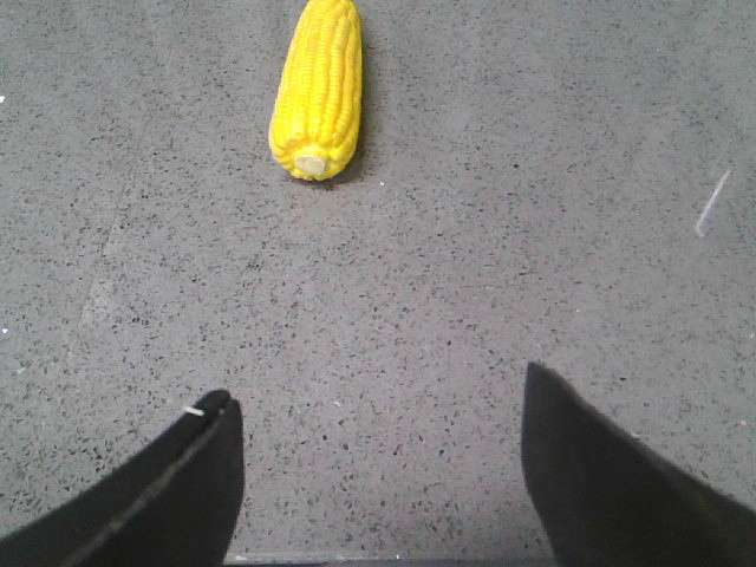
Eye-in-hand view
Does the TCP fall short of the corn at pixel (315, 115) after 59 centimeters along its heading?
nope
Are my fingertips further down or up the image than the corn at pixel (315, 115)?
In the image, the fingertips appear further down.
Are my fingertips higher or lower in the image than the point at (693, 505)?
The fingertips are higher in the image.
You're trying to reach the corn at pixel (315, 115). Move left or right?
The answer is left.
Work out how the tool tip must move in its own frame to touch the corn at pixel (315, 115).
Go 3.7 centimeters to the left, 3.8 centimeters up and 23.4 centimeters forward.
